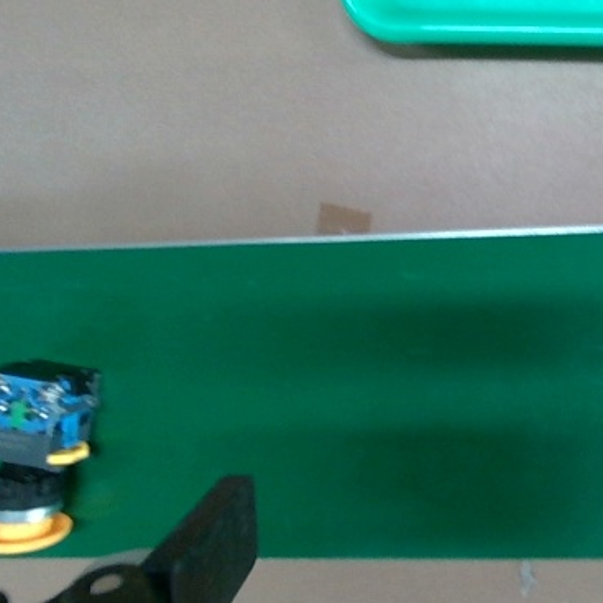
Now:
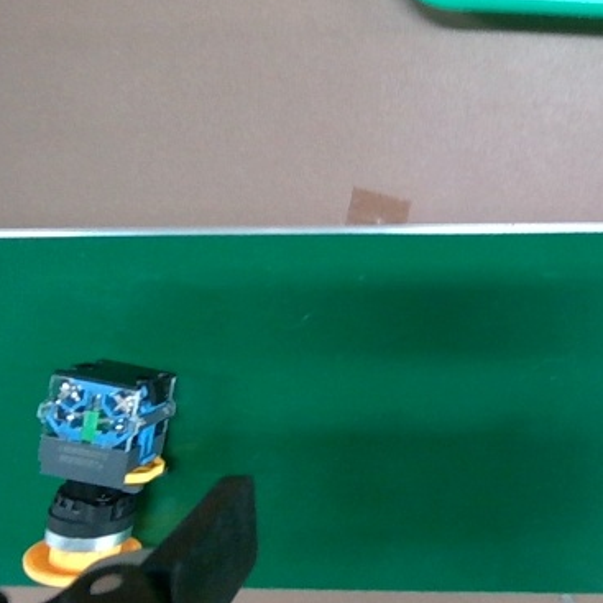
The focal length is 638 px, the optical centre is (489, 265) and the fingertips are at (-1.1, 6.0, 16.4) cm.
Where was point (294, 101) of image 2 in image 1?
[266, 127]
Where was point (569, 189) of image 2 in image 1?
[514, 198]
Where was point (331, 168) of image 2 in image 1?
[300, 186]
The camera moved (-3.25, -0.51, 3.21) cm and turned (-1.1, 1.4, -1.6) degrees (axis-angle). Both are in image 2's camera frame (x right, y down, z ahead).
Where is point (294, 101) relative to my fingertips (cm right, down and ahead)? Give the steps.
Same point in image 1: (266, 127)
Lens distortion: small
Corrected for the turn = (266, 127) rotated by (1.1, -1.4, 1.6) degrees = (251, 106)
Disparity in x = 251 - 294 = -43 px
Pixels from centre = 251 - 489 = -238 px
Depth = (focal length * move right - pixels from centre * move ahead) / disparity = (638 * (-3.25) - (-238) * 3.21) / (-43) = (-2073.5 - (-763.98)) / (-43) = -1309.52 / (-43) = 30.5 cm
Right of the camera = (x - centre x) * depth / focal length = (294 - 489) * 30.5 / 638 = -9.3 cm
Down from the camera = (y - centre y) * depth / focal length = (101 - 265) * 30.5 / 638 = -7.8 cm
From the fingertips = (right, down, depth) - fingertips = (-9.3, -7.8, 30.5) - (-1.1, 6.0, 16.4) = (-8.2, -13.8, 14.1) cm
Between the fingers? no
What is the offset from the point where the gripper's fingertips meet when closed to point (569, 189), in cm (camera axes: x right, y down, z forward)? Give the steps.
Same point in image 1: (514, 198)
Lens distortion: small
Corrected for the turn = (514, 198) rotated by (1.1, -1.4, 1.6) degrees = (500, 186)
Disparity in x = 500 - 569 = -69 px
Pixels from centre = 500 - 489 = 11 px
Depth = (focal length * move right - pixels from centre * move ahead) / disparity = (638 * (-3.25) - 11 * 3.21) / (-69) = (-2073.5 - 35.31) / (-69) = -2108.81 / (-69) = 30.6 cm
Right of the camera = (x - centre x) * depth / focal length = (569 - 489) * 30.6 / 638 = 3.8 cm
Down from the camera = (y - centre y) * depth / focal length = (189 - 265) * 30.6 / 638 = -3.6 cm
From the fingertips = (right, down, depth) - fingertips = (3.8, -3.6, 30.6) - (-1.1, 6.0, 16.4) = (4.9, -9.6, 14.2) cm
Between the fingers? no
